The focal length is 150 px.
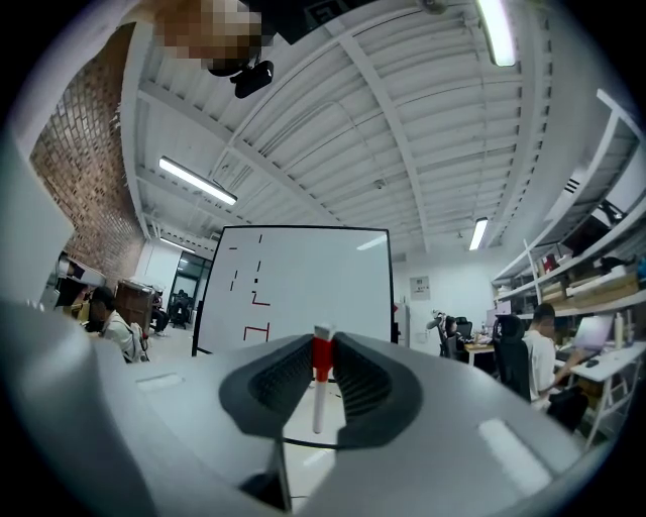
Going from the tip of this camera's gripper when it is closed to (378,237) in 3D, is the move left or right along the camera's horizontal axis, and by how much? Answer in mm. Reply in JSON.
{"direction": "right", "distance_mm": 349}

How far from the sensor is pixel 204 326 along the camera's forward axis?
789 millimetres

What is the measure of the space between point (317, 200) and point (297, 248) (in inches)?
71.61

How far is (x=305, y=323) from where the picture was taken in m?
0.779

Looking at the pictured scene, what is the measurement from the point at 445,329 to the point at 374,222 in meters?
2.317

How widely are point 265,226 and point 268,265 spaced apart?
0.963 feet

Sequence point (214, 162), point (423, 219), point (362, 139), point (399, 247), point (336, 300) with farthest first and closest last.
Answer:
point (399, 247), point (423, 219), point (214, 162), point (362, 139), point (336, 300)

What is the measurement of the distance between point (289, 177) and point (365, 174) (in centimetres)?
109.4

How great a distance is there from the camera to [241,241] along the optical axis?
3.259 ft

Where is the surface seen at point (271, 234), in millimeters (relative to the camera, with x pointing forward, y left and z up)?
(996, 363, 154)

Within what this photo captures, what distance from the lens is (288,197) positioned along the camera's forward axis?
249.1 centimetres

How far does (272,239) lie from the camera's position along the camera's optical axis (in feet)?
3.220

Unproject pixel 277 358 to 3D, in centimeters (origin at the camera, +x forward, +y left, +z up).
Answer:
(7.1, 2.5, -5.4)

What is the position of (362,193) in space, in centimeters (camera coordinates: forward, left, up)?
(227.4, -61.0, 101.7)

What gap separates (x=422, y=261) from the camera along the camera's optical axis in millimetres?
3620

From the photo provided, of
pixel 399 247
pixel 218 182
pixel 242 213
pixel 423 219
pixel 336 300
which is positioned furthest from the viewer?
pixel 399 247

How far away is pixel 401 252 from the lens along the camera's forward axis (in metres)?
4.035

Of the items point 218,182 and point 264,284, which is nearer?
point 264,284

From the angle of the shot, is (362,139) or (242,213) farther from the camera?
(242,213)

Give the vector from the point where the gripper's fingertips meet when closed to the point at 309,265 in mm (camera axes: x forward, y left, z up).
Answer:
(792, 83, 7)

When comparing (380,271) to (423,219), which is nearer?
(380,271)

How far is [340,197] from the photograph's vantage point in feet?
7.953

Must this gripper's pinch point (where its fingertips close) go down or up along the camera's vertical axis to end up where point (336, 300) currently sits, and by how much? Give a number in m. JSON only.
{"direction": "down", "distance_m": 0.183}

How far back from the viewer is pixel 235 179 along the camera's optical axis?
2.067 meters

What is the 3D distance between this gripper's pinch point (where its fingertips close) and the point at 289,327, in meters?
0.767

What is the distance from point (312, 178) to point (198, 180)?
61.28 inches

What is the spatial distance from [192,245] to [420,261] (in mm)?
6962
